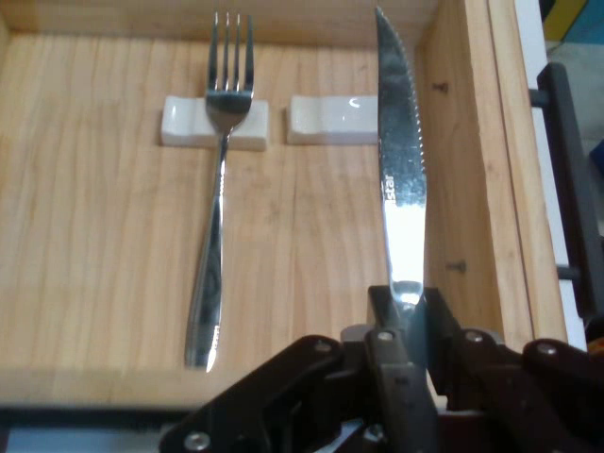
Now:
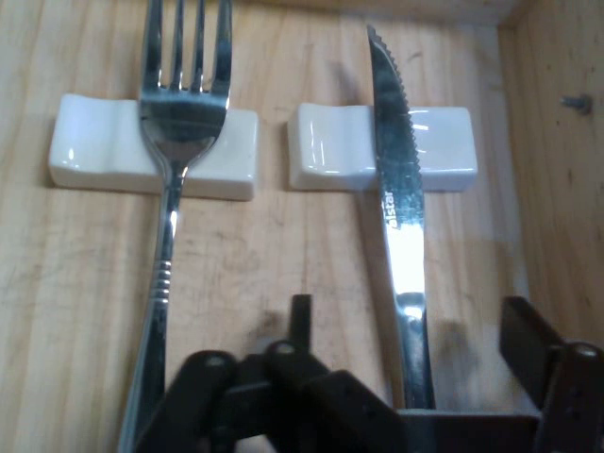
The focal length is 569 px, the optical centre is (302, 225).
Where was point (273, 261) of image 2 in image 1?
[278, 182]
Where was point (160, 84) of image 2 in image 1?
[217, 87]
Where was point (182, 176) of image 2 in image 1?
[228, 136]
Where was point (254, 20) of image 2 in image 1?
[268, 52]
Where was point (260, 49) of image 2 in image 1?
[271, 68]
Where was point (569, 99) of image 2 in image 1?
[436, 84]
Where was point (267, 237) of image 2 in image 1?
[275, 169]
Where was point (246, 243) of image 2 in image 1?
[263, 173]
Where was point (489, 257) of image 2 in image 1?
hidden
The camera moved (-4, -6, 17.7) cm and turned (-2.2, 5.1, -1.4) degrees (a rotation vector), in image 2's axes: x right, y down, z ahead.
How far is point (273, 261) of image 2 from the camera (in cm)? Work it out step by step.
Same point in image 1: (278, 182)
Lens distortion: small
With the camera's turn undone = (278, 182) rotated by (2.2, -5.1, 1.4) degrees = (228, 158)
Disparity in y = 158 - 261 = -103 px
Pixels from centre = 158 - 225 = -67 px
Depth = (focal length · move down - pixels from centre · move ahead) / disparity = (569 · (-6) - (-67) · 17.7) / (-103) = (-3414 - (-1185.9)) / (-103) = -2228.1 / (-103) = 21.6 cm
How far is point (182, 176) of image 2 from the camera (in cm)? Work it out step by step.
Same point in image 1: (228, 136)
Lens distortion: small
With the camera's turn undone = (228, 136) rotated by (2.2, -5.1, 1.4) degrees = (178, 109)
Disparity in y = 109 - 176 = -67 px
Pixels from centre = 109 - 225 = -116 px
Depth = (focal length · move down - pixels from centre · move ahead) / disparity = (569 · (-6) - (-116) · 17.7) / (-67) = (-3414 - (-2053.2)) / (-67) = -1360.8 / (-67) = 20.3 cm
